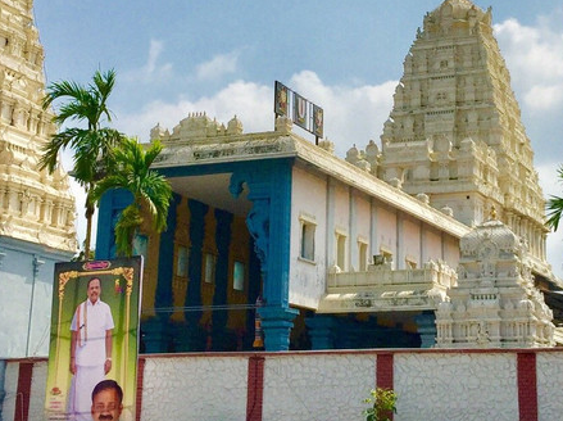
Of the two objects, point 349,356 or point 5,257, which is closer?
point 349,356

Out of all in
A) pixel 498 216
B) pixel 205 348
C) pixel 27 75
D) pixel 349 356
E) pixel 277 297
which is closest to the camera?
pixel 349 356

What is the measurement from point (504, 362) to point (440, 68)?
39845 mm

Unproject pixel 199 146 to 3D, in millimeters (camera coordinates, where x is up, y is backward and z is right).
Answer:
(1979, -33449, -2520)

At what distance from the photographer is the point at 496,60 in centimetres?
6138

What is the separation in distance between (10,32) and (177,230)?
12556 mm

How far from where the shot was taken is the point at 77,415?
2608 centimetres

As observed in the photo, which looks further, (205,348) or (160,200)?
(205,348)

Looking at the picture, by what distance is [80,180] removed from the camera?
2831cm

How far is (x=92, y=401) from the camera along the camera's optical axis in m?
25.8

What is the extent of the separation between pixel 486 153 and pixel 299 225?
25422mm

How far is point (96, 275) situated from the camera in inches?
1031

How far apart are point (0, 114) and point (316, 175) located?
51.1 ft

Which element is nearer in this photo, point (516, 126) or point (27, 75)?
point (27, 75)

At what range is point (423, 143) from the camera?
182ft

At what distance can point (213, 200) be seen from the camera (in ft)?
126

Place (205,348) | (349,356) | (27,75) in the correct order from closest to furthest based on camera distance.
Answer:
(349,356) → (205,348) → (27,75)

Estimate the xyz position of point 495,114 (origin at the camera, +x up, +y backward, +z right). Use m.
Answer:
(5.20, -58.00, 11.73)

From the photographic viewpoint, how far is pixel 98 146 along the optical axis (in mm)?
28021

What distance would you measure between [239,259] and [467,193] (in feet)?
54.1

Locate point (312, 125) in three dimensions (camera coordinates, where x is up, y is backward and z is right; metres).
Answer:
(3.16, -39.73, 1.14)

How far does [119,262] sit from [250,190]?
7206mm

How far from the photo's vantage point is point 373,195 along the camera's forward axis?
3690 centimetres
